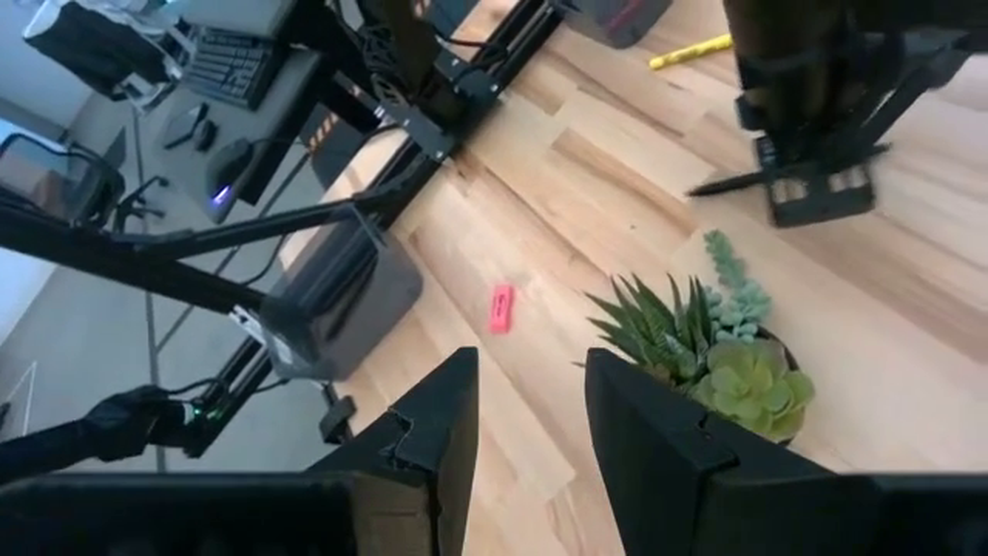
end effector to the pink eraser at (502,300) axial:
39.2 cm
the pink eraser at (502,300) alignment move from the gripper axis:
right by 0.2 cm / down by 14.8 cm
